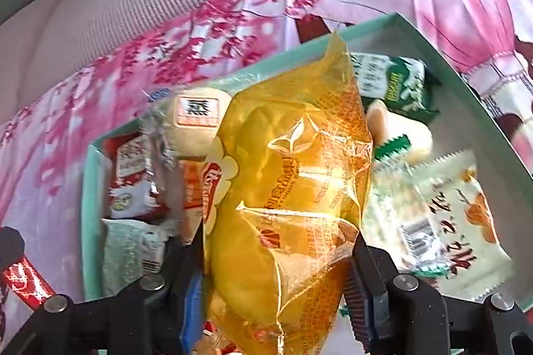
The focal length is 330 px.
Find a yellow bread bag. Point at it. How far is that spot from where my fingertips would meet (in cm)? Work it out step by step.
Where the fingertips would meet: pixel (277, 224), depth ≈ 12.9 cm
Yellow bread bag: pixel (287, 216), depth ≈ 9.1 cm
Forward = object depth − fingertip depth = 9.1 − 12.9 = -3.8 cm
Right of the fingertips ≈ 0.3 cm
Down from the fingertips ≈ -1.3 cm
Straight-line distance = √(forward² + right² + down²) = √((-3.8)² + 0.3² + (-1.3)²) = 4.0 cm
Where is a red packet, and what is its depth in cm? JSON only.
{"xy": [26, 282], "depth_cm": 11.8}
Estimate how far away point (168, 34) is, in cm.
36.1
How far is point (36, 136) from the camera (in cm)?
34.0
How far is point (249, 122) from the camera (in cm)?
10.1
